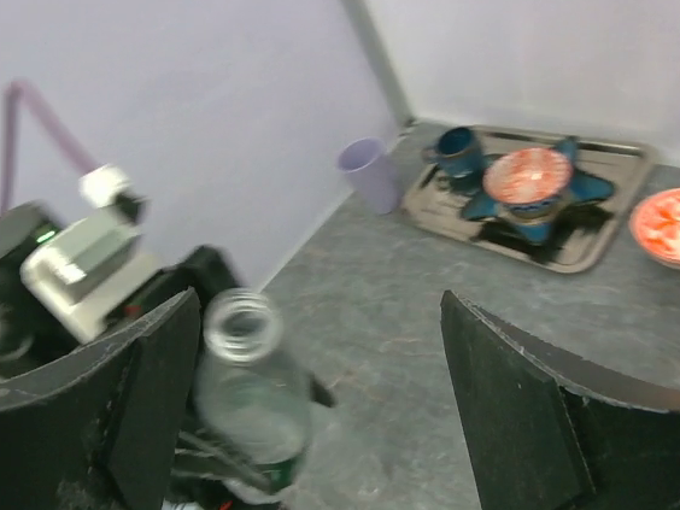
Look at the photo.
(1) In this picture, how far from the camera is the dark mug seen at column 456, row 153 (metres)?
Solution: 0.808 metres
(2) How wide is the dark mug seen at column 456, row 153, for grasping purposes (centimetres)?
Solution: 9.3 centimetres
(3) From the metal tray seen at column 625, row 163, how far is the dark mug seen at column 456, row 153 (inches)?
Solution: 9.9 inches
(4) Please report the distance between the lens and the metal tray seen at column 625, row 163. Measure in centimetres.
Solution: 70.3 centimetres
